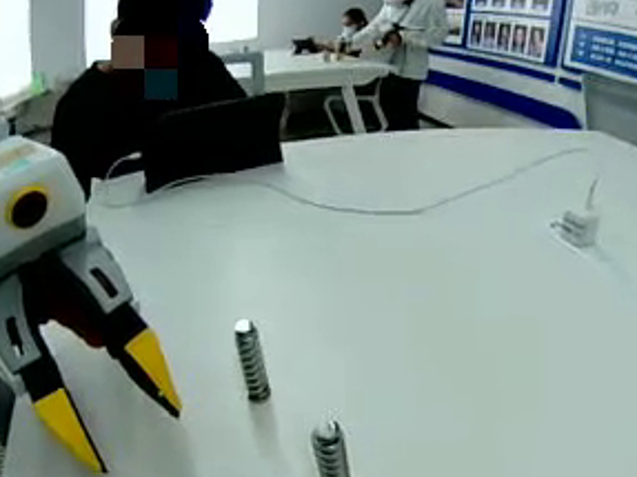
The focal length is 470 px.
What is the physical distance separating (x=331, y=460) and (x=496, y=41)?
3566mm

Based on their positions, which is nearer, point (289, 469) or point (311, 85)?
point (289, 469)

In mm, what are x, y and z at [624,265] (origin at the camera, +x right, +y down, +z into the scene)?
(328, 18, 430)

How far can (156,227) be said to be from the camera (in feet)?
1.906

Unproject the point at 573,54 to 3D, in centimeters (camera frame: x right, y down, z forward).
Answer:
(143.1, -120.7, 240.6)

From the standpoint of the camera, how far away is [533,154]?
2.651ft

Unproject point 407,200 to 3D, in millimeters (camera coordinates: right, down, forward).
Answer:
(111, -49, 590)

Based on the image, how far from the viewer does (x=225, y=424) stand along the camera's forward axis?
0.282m

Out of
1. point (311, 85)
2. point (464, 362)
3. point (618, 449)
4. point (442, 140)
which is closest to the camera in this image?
point (618, 449)

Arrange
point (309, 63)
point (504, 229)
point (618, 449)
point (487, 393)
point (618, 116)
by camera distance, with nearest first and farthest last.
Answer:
point (618, 449), point (487, 393), point (504, 229), point (618, 116), point (309, 63)

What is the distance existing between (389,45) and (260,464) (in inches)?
97.97

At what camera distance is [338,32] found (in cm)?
439.0

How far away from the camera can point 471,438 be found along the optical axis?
251 millimetres

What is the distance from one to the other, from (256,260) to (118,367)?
7.09 inches

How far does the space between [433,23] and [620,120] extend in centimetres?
133.6

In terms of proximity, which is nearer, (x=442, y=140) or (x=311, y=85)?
(x=442, y=140)

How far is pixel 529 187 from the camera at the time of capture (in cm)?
64.1

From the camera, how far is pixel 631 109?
4.528ft

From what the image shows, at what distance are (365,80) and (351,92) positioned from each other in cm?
8.9

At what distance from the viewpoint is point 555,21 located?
250.1cm

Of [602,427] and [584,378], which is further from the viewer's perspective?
[584,378]

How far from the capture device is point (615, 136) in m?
1.352

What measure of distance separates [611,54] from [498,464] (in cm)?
267.5
